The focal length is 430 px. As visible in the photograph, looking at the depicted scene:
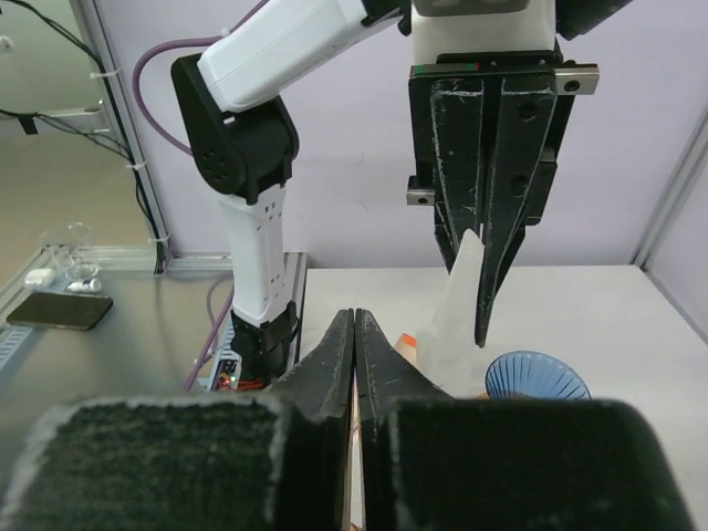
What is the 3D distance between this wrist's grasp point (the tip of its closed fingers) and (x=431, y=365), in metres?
0.070

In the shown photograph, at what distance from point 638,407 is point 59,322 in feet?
3.138

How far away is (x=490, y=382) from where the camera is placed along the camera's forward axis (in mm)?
411

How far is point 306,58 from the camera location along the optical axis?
32.1 centimetres

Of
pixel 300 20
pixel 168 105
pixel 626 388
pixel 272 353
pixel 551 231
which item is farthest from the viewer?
pixel 551 231

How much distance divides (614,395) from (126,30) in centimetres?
93.8

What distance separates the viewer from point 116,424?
3.2 cm

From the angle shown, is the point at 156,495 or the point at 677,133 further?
the point at 677,133

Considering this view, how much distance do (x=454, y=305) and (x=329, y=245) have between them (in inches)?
28.87

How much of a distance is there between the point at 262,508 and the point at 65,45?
859mm

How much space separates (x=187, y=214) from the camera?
0.869m

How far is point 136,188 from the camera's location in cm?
80.1

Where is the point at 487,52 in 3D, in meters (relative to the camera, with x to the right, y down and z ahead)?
(0.055, -0.092, 0.183)

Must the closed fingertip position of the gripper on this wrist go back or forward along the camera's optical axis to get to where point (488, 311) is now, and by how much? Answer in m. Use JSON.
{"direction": "forward", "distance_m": 0.065}

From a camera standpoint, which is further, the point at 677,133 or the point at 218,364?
the point at 677,133

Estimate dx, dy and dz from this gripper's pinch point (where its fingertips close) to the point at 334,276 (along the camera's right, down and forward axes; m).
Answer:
(-0.048, -0.001, 0.725)

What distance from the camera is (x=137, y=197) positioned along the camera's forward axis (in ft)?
2.669

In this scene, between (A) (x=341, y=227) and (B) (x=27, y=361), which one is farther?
(A) (x=341, y=227)

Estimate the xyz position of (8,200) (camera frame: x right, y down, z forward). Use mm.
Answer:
(-888, -170, 1083)

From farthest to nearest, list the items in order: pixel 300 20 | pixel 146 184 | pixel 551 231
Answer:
pixel 551 231
pixel 146 184
pixel 300 20

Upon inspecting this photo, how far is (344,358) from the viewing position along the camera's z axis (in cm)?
9.6

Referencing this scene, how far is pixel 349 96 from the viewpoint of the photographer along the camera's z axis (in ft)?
2.424

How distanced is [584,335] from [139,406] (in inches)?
32.92

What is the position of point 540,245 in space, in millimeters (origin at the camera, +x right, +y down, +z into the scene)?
(388, -49, 923)

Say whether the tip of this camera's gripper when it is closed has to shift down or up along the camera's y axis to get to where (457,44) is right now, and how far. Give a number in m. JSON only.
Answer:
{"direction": "up", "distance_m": 0.113}

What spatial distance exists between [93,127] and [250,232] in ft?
1.511

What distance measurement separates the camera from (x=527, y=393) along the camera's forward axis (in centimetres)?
43.5
